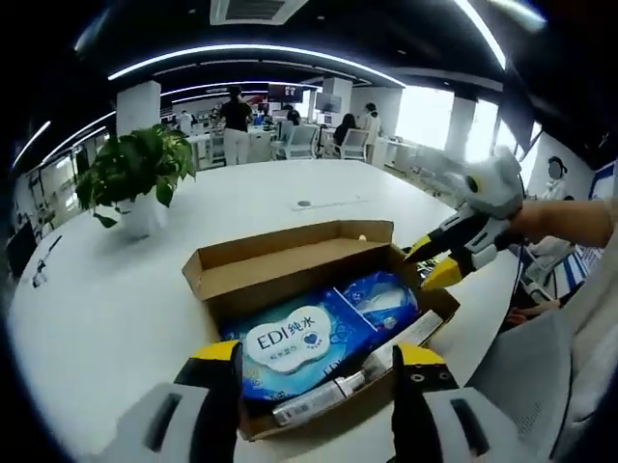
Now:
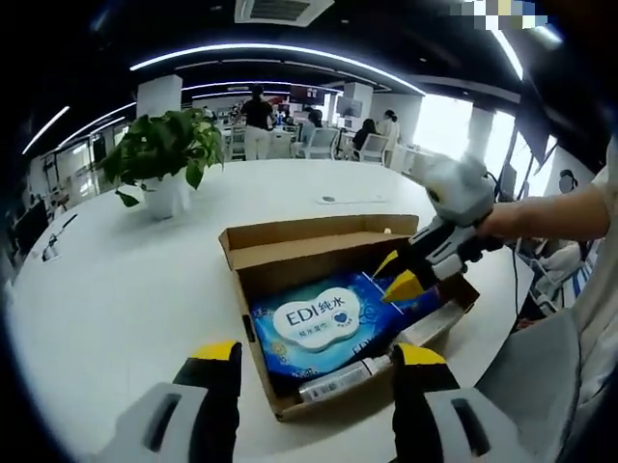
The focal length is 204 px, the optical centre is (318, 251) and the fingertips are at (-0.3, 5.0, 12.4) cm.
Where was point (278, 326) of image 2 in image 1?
[250, 350]
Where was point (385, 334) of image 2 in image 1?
[357, 353]
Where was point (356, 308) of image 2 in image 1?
[327, 327]
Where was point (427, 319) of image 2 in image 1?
[404, 333]
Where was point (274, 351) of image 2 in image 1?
[247, 375]
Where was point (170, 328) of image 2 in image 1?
[149, 354]
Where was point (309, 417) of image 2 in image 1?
[281, 437]
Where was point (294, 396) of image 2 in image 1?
[269, 416]
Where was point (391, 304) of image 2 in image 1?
[364, 320]
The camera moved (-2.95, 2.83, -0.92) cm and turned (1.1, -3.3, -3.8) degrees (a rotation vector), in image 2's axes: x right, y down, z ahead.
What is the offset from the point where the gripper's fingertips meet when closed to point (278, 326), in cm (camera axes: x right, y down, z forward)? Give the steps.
Match in image 1: (250, 350)
Lens distortion: too large to triangulate
Depth ≈ 22.0 cm
Right of the camera ≈ -4.6 cm
Down from the camera ≈ 8.6 cm
Offset = (right, down, depth) − fingertips = (-4.6, 8.6, 22.0) − (-0.3, 5.0, 12.4) = (-4.3, 3.6, 9.6) cm
Between the fingers? no
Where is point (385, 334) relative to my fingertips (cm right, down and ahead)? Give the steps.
Match in image 1: (357, 353)
Lens distortion: too large to triangulate
Depth ≈ 22.2 cm
Right of the camera ≈ 8.1 cm
Down from the camera ≈ 9.9 cm
Offset = (right, down, depth) − fingertips = (8.1, 9.9, 22.2) − (-0.3, 5.0, 12.4) = (8.4, 4.9, 9.8) cm
Between the fingers? no
